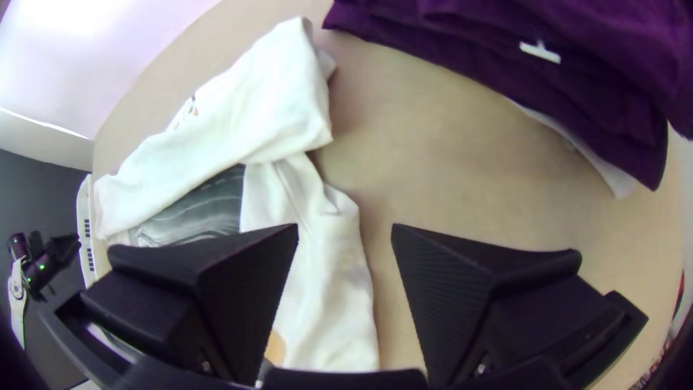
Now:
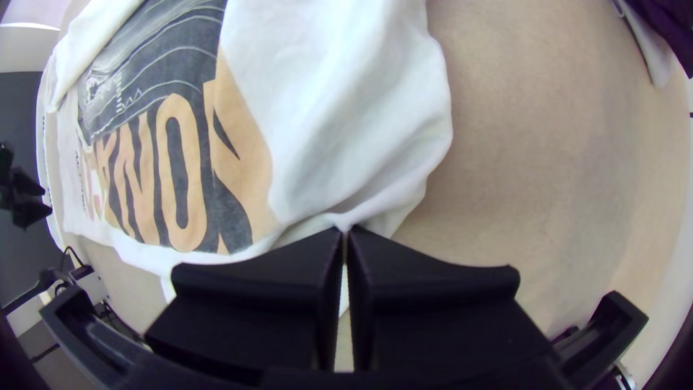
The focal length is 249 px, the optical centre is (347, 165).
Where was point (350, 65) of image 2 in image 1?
[315, 307]
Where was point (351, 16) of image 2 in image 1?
[313, 272]
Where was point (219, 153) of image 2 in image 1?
hidden
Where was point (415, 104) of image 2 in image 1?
[354, 323]
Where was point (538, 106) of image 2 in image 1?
hidden
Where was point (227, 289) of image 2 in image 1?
on the gripper
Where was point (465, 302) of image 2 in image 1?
on the gripper
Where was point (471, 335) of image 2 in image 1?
on the gripper
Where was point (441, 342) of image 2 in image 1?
on the gripper
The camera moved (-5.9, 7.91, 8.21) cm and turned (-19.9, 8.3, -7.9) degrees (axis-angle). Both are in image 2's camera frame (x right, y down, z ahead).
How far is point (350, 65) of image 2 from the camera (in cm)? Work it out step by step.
In image 1: (315, 307)
Lens distortion: too large to triangulate
Depth by eye ~ 9.5 cm
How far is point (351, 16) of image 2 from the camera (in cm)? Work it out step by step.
In image 1: (313, 272)
Lens distortion: too large to triangulate
Depth by eye ~ 9.8 cm
